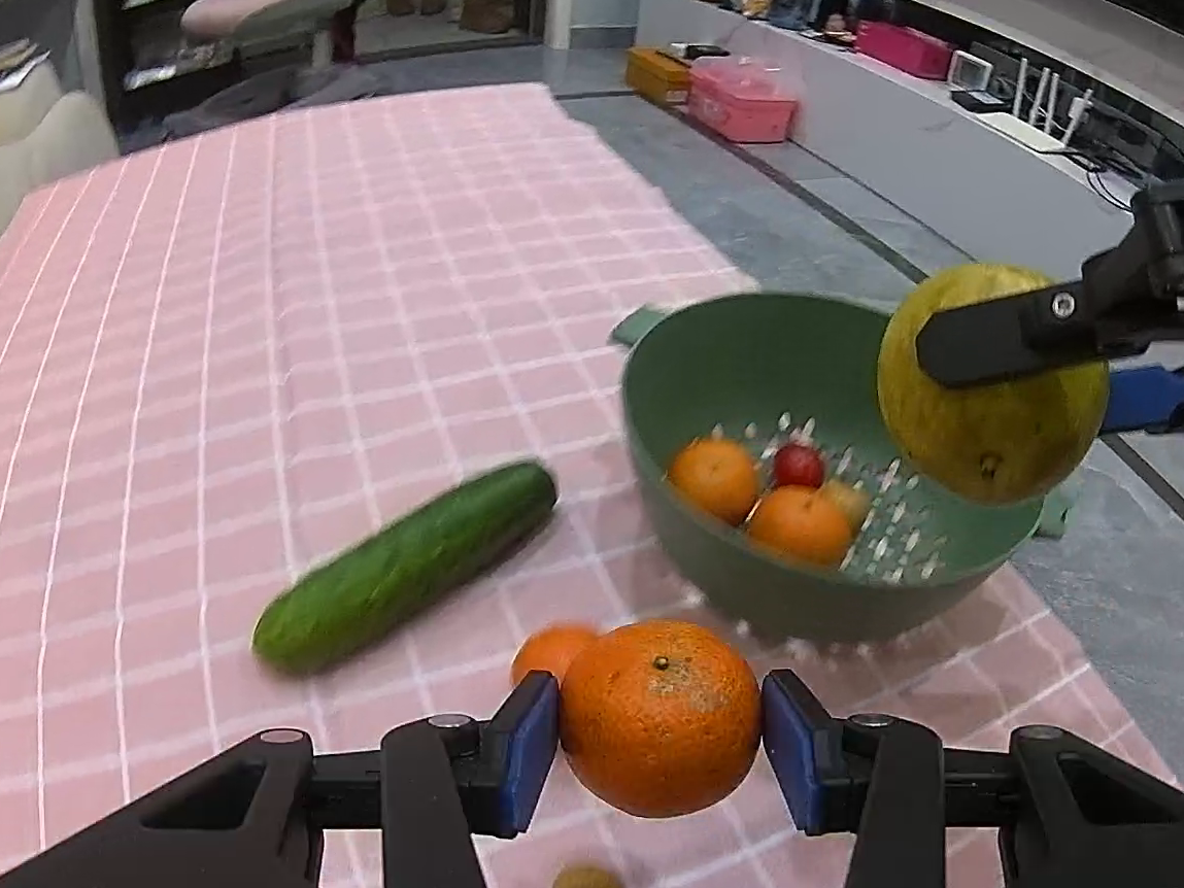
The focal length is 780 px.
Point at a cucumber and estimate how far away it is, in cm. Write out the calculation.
Position in the image: (407, 581)
Edges: (381, 528), (430, 608)
Size in pixels = √((430 − 381)² + (608 − 528)²) = 94 px
Actual size ≈ 4.0 cm
Distance = focal length × actual size ÷ size in pixels = 780 × 4.0 ÷ 94 = 33.2 cm
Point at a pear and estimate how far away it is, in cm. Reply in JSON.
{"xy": [993, 428], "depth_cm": 16.7}
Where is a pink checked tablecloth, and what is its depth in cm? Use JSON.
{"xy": [251, 313], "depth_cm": 47.4}
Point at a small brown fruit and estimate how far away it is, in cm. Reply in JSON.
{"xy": [586, 880], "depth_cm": 24.6}
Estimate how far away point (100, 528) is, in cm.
33.2
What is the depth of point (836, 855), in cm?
27.5
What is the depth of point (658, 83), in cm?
211.2
